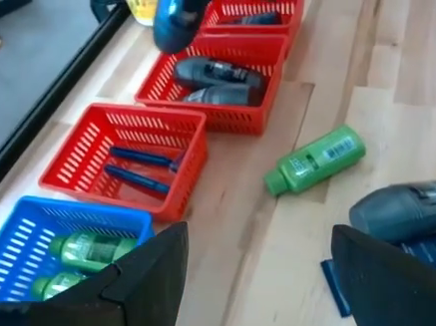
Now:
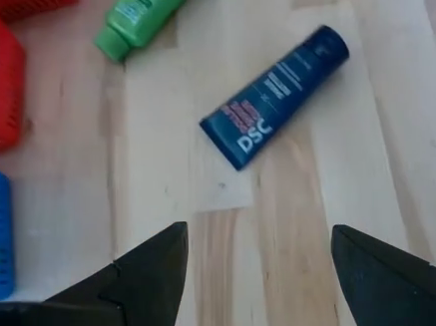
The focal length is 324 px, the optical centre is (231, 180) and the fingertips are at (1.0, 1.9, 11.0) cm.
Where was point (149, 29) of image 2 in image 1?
[307, 183]
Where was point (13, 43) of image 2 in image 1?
[204, 149]
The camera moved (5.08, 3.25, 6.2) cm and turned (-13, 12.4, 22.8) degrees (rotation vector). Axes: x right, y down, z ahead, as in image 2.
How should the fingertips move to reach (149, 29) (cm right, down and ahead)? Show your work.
Match in image 1: (307, 183)
Lens distortion: small
With the camera's turn undone = (307, 183) rotated by (13, -12.4, -22.8) degrees = (219, 95)
Shift in x = 219 − 149 = 70 px
Pixels from centre = 219 − 231 = -12 px
Depth = (focal length × move right − pixels from centre × move ahead) / shift = (324 × 5.08 − (-12) × 6.2) / 70 = (1645.92 − (-74.4)) / 70 = 1720.32 / 70 = 24.6 cm
Right of the camera = (x − centre x) × depth / focal length = (149 − 231) × 24.6 / 324 = -6.2 cm
Down from the camera = (y − centre y) × depth / focal length = (29 − 180) × 24.6 / 324 = -11.5 cm
From the fingertips = (right, down, depth) − fingertips = (-6.2, -11.5, 24.6) − (1.0, 1.9, 11.0) = (-7.2, -13.4, 13.6) cm
Would the fingertips close on that exact spot? no
